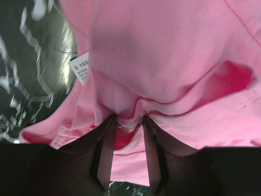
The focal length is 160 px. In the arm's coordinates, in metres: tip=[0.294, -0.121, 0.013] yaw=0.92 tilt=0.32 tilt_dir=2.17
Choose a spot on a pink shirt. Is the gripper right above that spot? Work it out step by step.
Pink shirt: pixel (163, 61)
Spot straight below the gripper: (128, 120)
Offset right in the picture ≈ 0.026 m
Offset up in the picture ≈ 0.057 m
Picture right, in the arm's axes = (cos(yaw), sin(yaw)) = (cos(0.92), sin(0.92)) = (0.606, 0.796)
Picture up, in the arm's axes = (-sin(yaw), cos(yaw)) = (-0.796, 0.606)
Move = offset right * picture right + offset up * picture up = 0.026 * (0.606, 0.796) + 0.057 * (-0.796, 0.606) = (-0.030, 0.055) m
New position = tip + move = (0.294, -0.121) + (-0.030, 0.055) = (0.264, -0.066) m
Length of the move = sqrt((-0.030)^2 + 0.055^2) = 0.063 m
Lined up (within 0.02 m)? 0.063 >= 0.02, so no
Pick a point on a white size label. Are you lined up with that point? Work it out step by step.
White size label: pixel (79, 67)
Spot straight below the gripper: (128, 120)
Offset right in the picture ≈ -0.038 m
Offset up in the picture ≈ 0.050 m
Picture right, in the arm's axes = (cos(yaw), sin(yaw)) = (cos(0.92), sin(0.92)) = (0.606, 0.796)
Picture up, in the arm's axes = (-sin(yaw), cos(yaw)) = (-0.796, 0.606)
Move = offset right * picture right + offset up * picture up = -0.038 * (0.606, 0.796) + 0.050 * (-0.796, 0.606) = (-0.063, 0.000) m
New position = tip + move = (0.294, -0.121) + (-0.063, 0.000) = (0.231, -0.121) m
Length of the move = sqrt((-0.063)^2 + 0.000^2) = 0.063 m
Lined up (within 0.02 m)? 0.063 >= 0.02, so no
